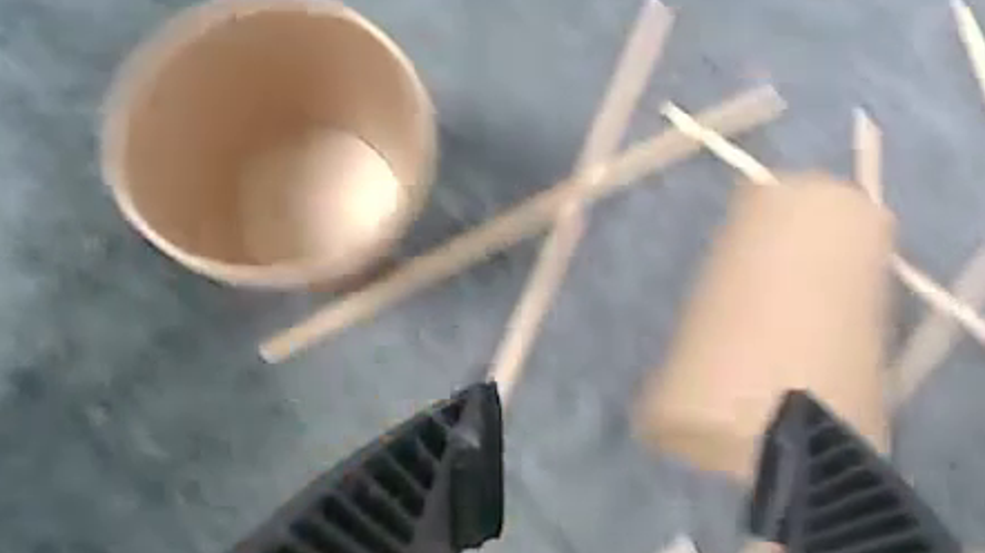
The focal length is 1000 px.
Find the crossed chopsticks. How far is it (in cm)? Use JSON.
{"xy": [580, 199], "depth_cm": 35.1}
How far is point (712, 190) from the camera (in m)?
0.360
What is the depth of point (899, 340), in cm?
36.0
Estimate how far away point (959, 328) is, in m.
0.364
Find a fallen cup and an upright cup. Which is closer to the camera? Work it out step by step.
Fallen cup: pixel (769, 326), depth ≈ 29.1 cm
Upright cup: pixel (270, 137), depth ≈ 33.1 cm
Depths: 29.1 < 33.1
Closer to the camera: fallen cup
